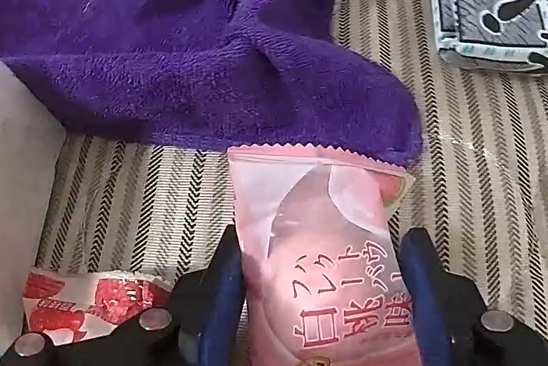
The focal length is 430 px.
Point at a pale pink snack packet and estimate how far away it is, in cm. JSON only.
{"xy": [330, 336], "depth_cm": 8.6}
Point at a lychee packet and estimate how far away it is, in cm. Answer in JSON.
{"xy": [70, 308], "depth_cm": 9.8}
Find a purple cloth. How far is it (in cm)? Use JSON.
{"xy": [249, 74], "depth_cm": 11.8}
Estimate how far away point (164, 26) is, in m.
0.164
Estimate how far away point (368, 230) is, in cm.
9.7
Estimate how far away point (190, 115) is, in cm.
12.7
